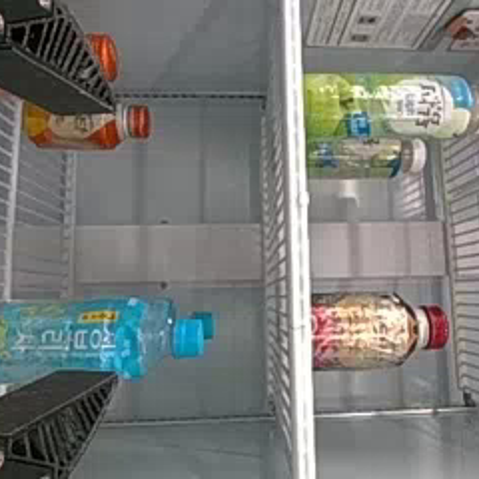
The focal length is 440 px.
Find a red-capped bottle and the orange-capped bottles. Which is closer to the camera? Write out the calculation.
Red-capped bottle: pixel (364, 332), depth: about 35.1 cm
Orange-capped bottles: pixel (76, 130), depth: about 46.9 cm
Depths: 35.1 < 46.9
Answer: red-capped bottle
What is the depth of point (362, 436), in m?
0.52
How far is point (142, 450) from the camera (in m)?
0.48
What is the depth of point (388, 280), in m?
0.66
